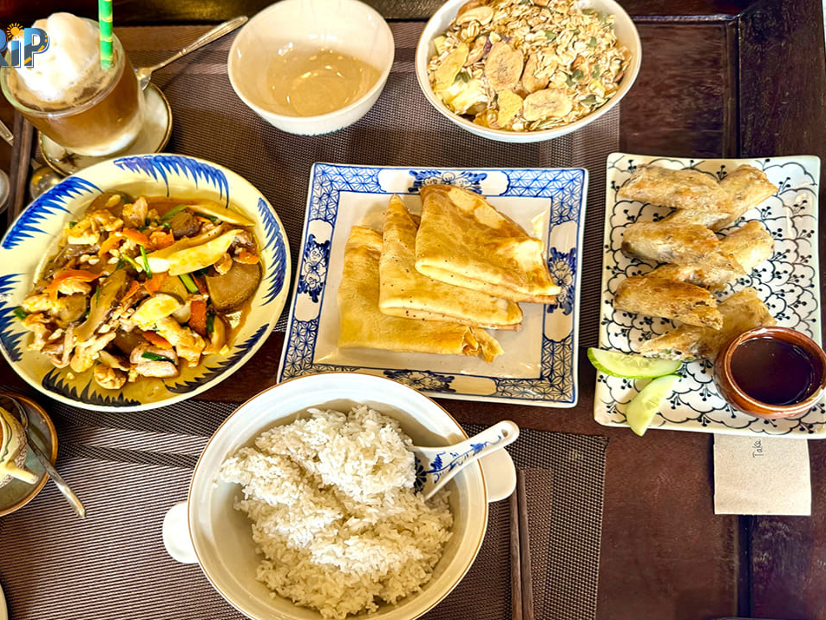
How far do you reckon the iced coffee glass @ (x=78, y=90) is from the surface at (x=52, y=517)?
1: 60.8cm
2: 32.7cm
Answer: 2
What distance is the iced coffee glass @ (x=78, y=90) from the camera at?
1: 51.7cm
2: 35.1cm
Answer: 1
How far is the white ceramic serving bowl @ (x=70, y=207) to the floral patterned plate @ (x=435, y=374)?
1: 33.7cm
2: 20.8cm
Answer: 1
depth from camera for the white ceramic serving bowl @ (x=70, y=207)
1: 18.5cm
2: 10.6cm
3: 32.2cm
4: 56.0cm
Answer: 4
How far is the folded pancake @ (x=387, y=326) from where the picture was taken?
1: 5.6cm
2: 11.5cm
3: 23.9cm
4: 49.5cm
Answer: 4
